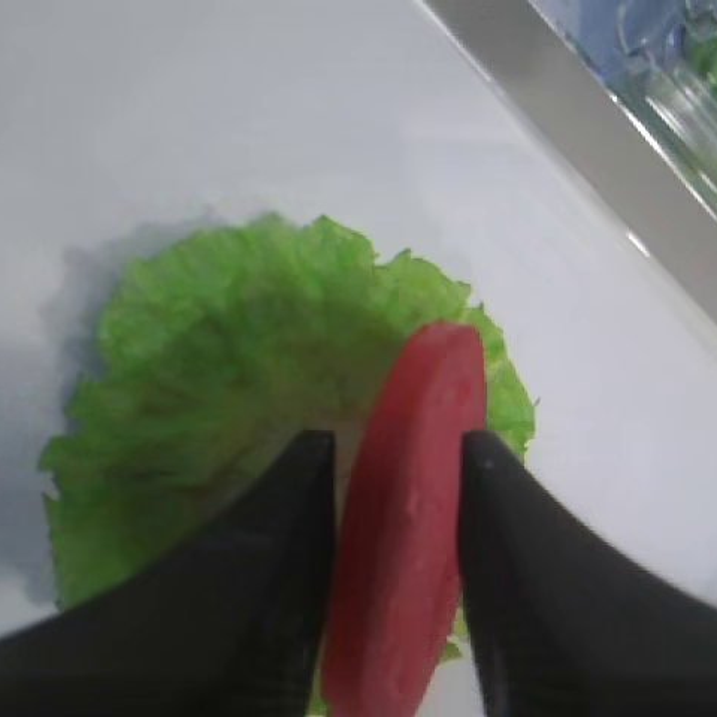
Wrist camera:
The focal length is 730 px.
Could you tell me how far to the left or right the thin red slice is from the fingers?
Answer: left: 0.1 centimetres
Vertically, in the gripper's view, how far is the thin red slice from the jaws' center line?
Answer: down: 1.6 centimetres
